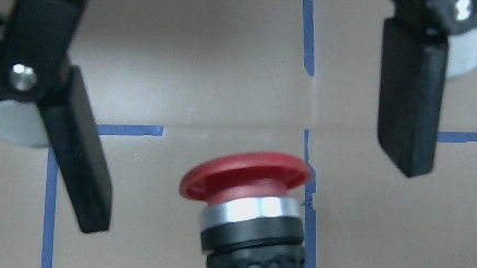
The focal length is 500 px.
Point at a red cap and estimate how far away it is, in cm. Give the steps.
Position in the image: (256, 174)
Edge pixels: (180, 184), (309, 168)
Apparent size = sqrt((309 - 180)^2 + (184 - 168)^2) = 130 px
Physical size ≈ 4.1 cm
Depth = focal length * physical size / apparent size = 500 * 4.1 / 130 = 15.8 cm
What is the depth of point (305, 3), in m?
0.486
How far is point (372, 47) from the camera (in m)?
0.479
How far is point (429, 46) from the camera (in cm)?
10.7
